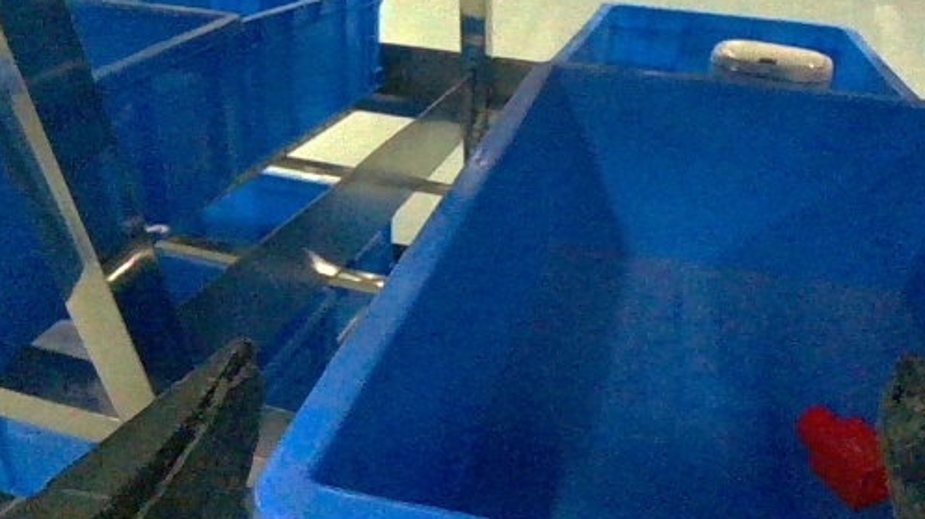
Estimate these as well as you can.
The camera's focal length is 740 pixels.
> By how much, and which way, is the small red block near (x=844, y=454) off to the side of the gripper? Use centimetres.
right by 18.2 cm
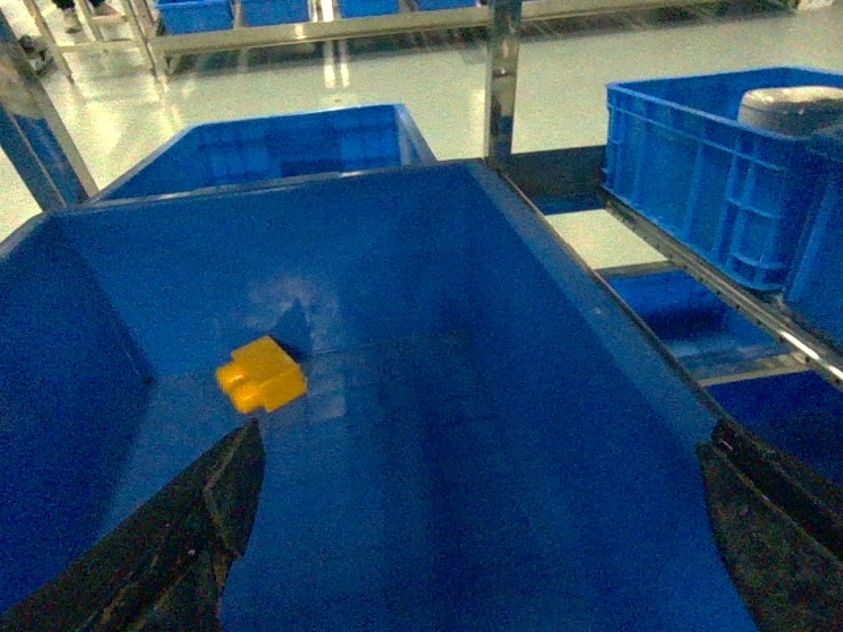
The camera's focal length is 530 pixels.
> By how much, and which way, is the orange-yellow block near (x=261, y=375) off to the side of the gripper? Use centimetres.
left by 14.9 cm
